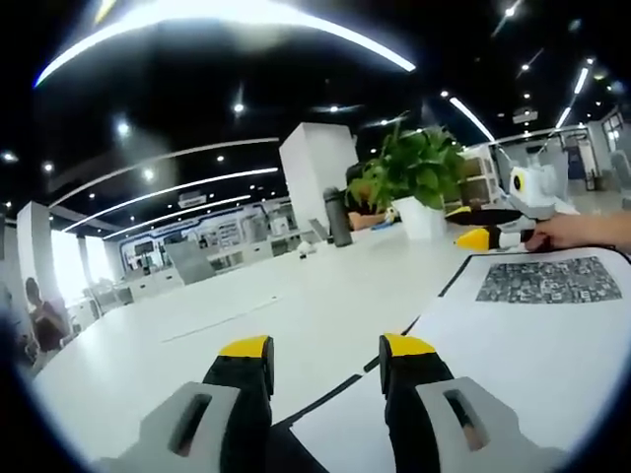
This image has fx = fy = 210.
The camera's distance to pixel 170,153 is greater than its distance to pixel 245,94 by 0.43 m.
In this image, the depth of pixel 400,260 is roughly 0.43 m.
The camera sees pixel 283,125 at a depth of 3.60 m.
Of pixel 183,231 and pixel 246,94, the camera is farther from pixel 183,231.
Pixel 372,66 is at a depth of 2.40 m.
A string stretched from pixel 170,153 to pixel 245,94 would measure 1.82 m.
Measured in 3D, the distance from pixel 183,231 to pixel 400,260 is 5.64 m.
